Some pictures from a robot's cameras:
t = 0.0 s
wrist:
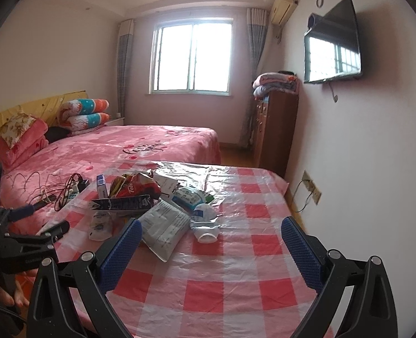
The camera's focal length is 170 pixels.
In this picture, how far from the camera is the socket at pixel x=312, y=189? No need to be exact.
1.04 meters from the camera.
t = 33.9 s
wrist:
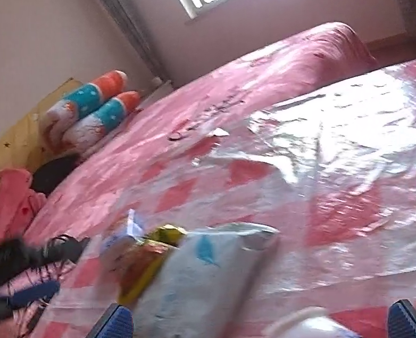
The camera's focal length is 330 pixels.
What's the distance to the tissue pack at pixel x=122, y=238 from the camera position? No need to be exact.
The camera is 0.36 meters from the tissue pack at pixel x=122, y=238.
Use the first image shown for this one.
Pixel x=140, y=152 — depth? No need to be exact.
That's 1.02 meters.
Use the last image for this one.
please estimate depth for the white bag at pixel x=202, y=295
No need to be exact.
The camera is 0.21 meters from the white bag at pixel x=202, y=295.
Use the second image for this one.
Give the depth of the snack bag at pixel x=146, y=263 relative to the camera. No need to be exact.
The camera is 0.27 meters from the snack bag at pixel x=146, y=263.
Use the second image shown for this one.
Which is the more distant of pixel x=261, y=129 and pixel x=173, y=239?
Pixel x=261, y=129 is the farther one.
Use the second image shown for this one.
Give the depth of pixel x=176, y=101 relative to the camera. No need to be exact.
About 1.75 meters from the camera.
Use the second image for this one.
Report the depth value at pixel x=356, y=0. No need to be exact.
2.08 meters, roughly.
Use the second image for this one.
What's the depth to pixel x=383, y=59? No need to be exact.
Around 1.98 meters.
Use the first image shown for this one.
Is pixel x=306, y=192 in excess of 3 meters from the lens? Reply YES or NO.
NO.
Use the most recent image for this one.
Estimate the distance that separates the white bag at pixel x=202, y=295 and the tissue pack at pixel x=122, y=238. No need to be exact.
About 0.18 meters apart.
